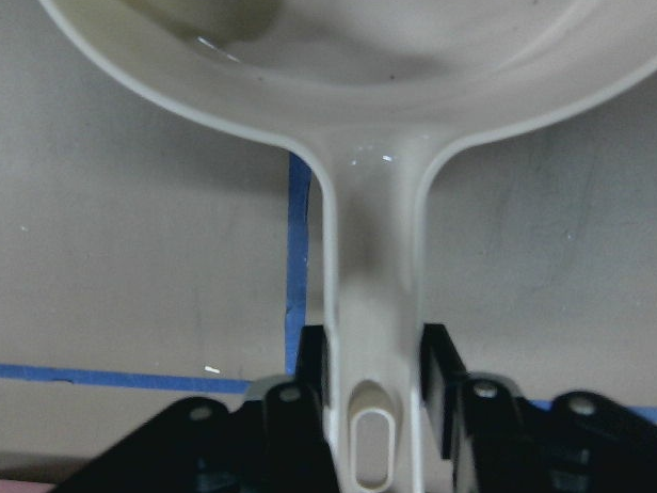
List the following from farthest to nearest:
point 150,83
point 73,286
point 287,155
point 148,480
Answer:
point 73,286, point 287,155, point 150,83, point 148,480

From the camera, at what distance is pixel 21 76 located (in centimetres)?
20.9

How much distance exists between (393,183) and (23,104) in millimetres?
163

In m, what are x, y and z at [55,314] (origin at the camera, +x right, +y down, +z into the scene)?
(-0.137, 0.034, 0.253)

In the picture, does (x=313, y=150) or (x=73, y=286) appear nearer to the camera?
(x=313, y=150)

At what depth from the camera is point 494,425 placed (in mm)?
96

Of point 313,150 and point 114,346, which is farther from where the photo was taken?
point 114,346

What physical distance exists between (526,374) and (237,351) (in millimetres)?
152

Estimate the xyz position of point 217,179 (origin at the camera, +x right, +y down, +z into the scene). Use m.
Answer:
(-0.050, -0.030, 0.224)

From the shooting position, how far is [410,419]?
0.16 metres

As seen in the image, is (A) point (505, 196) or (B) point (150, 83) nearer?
(B) point (150, 83)

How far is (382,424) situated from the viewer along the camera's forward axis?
197mm

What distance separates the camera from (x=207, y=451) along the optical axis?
9.6cm

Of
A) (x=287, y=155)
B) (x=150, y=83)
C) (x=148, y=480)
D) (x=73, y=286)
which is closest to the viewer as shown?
(x=148, y=480)

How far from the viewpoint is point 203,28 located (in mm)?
185

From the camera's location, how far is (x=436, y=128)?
6.29 inches

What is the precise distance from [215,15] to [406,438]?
16.3 cm

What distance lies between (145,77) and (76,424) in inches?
8.49

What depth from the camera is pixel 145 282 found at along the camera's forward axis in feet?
0.81

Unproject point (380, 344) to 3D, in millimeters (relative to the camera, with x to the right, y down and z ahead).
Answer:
(17, 32, 162)

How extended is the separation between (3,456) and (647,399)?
1.197 ft

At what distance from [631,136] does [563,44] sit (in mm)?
68

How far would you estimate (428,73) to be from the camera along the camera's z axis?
0.614 ft
